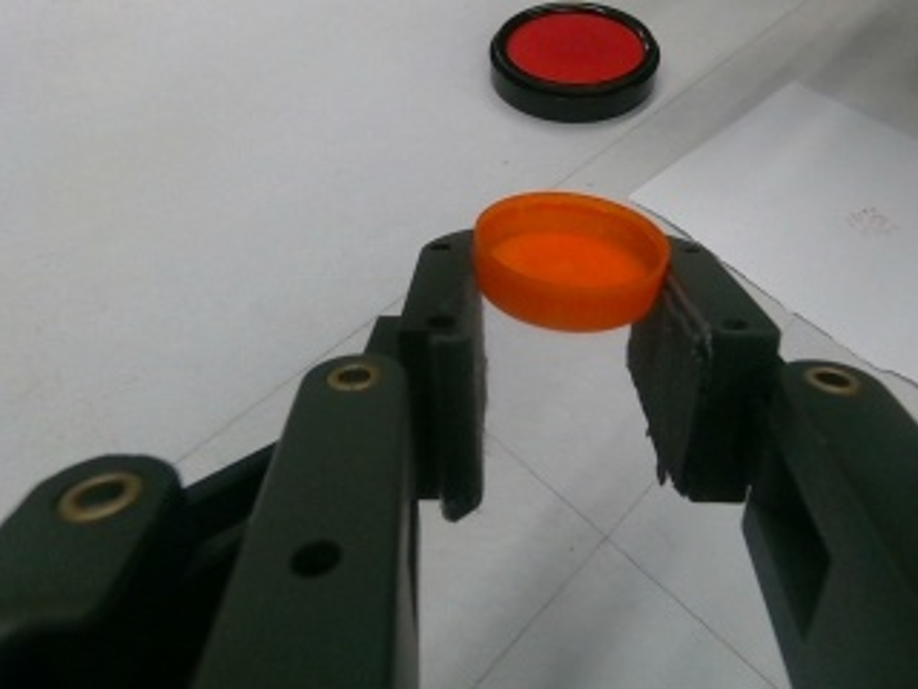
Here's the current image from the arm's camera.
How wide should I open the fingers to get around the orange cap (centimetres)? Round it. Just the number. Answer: 3
